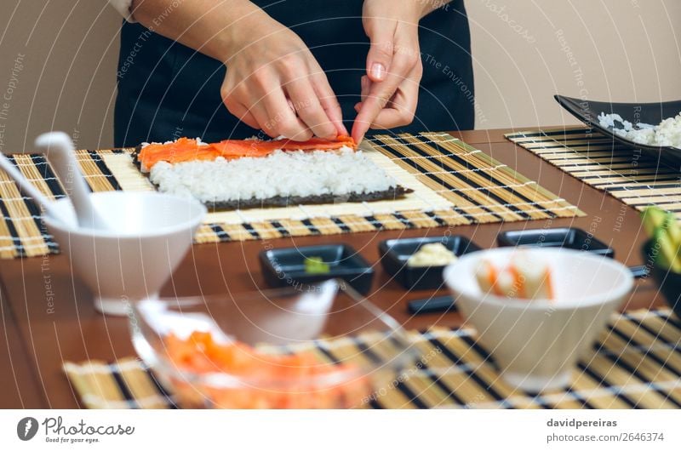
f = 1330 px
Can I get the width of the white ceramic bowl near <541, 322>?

approximately 0.088 m

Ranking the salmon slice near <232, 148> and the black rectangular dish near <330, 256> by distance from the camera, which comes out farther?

the salmon slice

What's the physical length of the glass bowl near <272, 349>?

approximately 0.148 m

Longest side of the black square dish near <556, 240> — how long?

approximately 0.076 m

